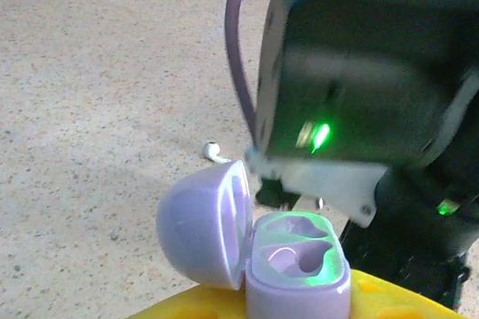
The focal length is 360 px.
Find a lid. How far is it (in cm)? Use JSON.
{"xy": [202, 224], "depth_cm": 6.0}
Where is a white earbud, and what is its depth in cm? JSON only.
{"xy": [216, 151], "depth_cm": 35.0}
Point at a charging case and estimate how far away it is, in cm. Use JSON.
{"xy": [297, 261], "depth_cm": 6.9}
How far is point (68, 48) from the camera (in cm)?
42.0
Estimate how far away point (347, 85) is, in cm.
10.0
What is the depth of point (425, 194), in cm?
15.8
